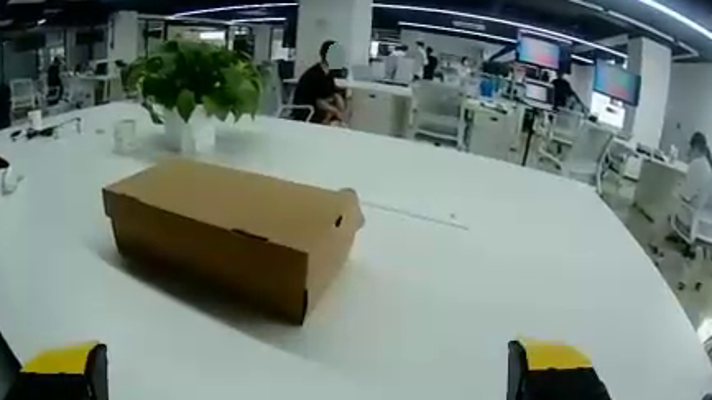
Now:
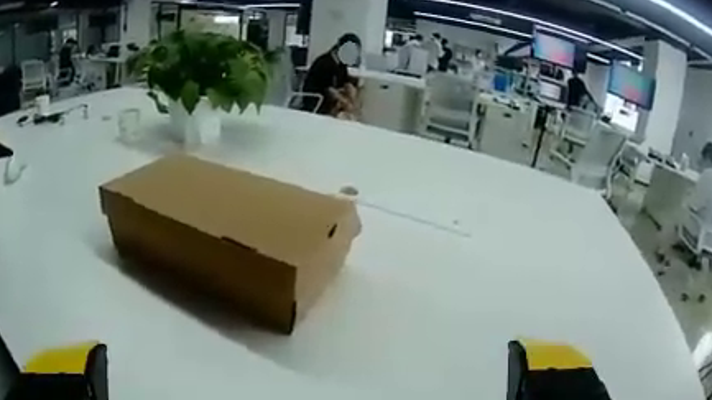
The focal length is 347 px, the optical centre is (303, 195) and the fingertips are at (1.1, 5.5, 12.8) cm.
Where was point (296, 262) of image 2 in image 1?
[307, 249]
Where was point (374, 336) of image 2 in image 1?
[382, 325]
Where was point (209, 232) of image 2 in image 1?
[219, 225]
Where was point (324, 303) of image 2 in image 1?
[331, 296]
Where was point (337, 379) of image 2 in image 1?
[348, 369]
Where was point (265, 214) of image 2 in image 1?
[272, 208]
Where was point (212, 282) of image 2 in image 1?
[220, 276]
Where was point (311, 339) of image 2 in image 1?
[321, 330]
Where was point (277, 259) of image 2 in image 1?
[289, 246]
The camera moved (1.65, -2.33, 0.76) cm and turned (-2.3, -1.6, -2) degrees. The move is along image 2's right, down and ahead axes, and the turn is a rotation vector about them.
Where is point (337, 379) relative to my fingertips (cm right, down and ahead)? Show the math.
Same point in image 1: (348, 369)
Lens distortion: too large to triangulate
Estimated depth ~ 28.5 cm
Right of the camera ~ 3.1 cm
Down from the camera ~ 16.9 cm
Offset = (right, down, depth) - fingertips = (3.1, 16.9, 28.5) - (1.1, 5.5, 12.8) = (2.0, 11.4, 15.7) cm
Between the fingers? no
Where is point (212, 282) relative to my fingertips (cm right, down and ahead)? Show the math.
Same point in image 1: (220, 276)
Lens distortion: small
Corrected for the turn = (220, 276) rotated by (2.3, 1.6, 2) degrees = (228, 258)
Shift in y = 258 - 282 = -24 px
Pixels from centre = 258 - 195 = 63 px
Depth = (focal length * move down - pixels from centre * move ahead) / shift = (347 * (-2.33) - 63 * 0.76) / (-24) = (-808.51 - 47.88) / (-24) = -856.39 / (-24) = 35.7 cm
Right of the camera ~ -9.8 cm
Down from the camera ~ 9.4 cm
Offset = (right, down, depth) - fingertips = (-9.8, 9.4, 35.7) - (1.1, 5.5, 12.8) = (-10.9, 3.9, 22.9) cm
Between the fingers? no
